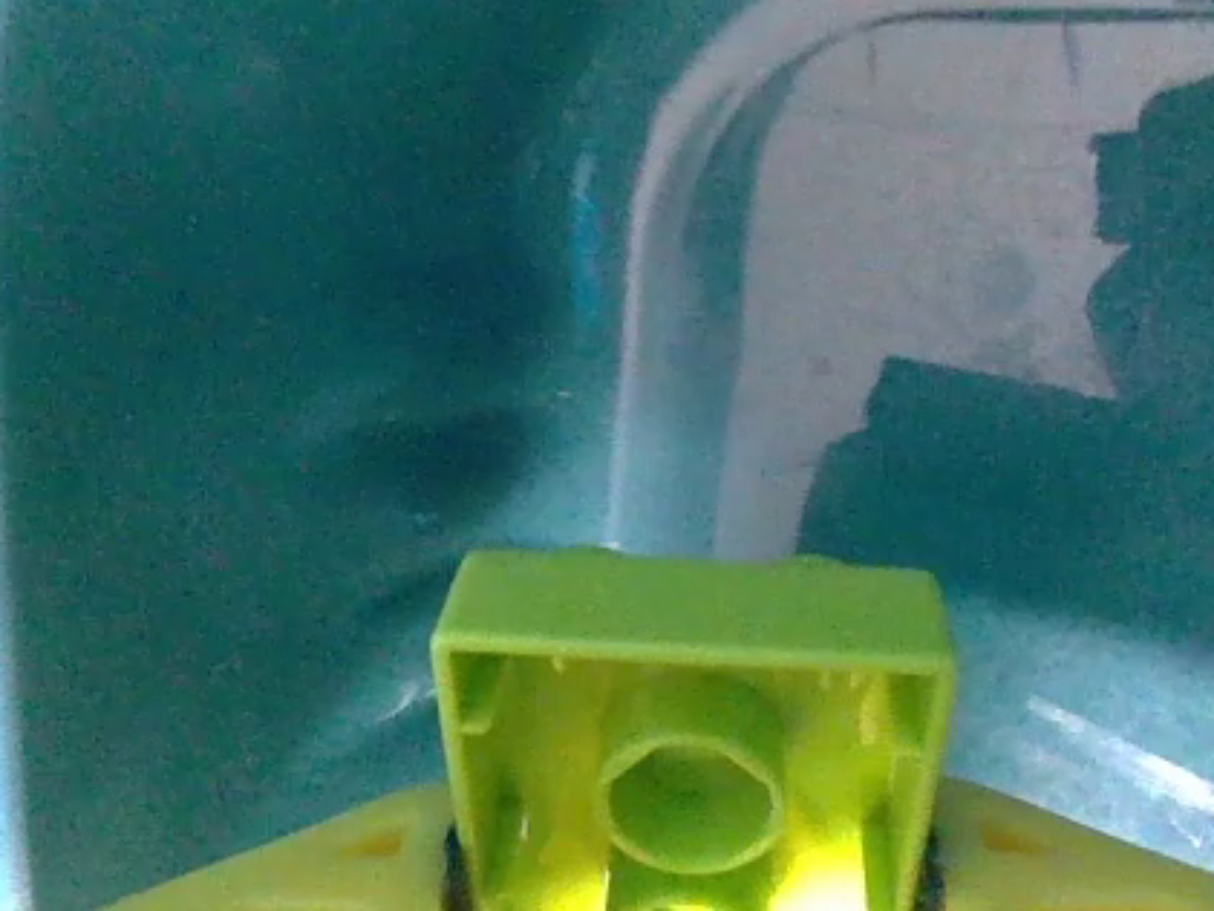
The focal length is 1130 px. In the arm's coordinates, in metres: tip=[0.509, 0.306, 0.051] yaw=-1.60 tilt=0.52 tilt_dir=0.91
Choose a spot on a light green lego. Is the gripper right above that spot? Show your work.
Light green lego: at (699, 748)
Going straight down, the gripper lands at: (690, 840)
Gap right in the image: about 0.007 m
Gap up in the image: about 0.016 m
Image right, in the arm's axes = (cos(yaw), sin(yaw)) = (cos(-1.60), sin(-1.60)) = (-0.029, -1.000)
Image up, in the arm's axes = (-sin(yaw), cos(yaw)) = (1.000, -0.029)
Move = gap right * image right + gap up * image up = 0.007 * (-0.029, -1.000) + 0.016 * (1.000, -0.029) = (0.016, -0.007) m
Target = tip + move = (0.509, 0.306) + (0.016, -0.007) = (0.525, 0.299) m
Length of the move = sqrt(0.016^2 + (-0.007)^2) = 0.017 m
Lined up (within 0.02 m)? 0.017 < 0.02, so yes
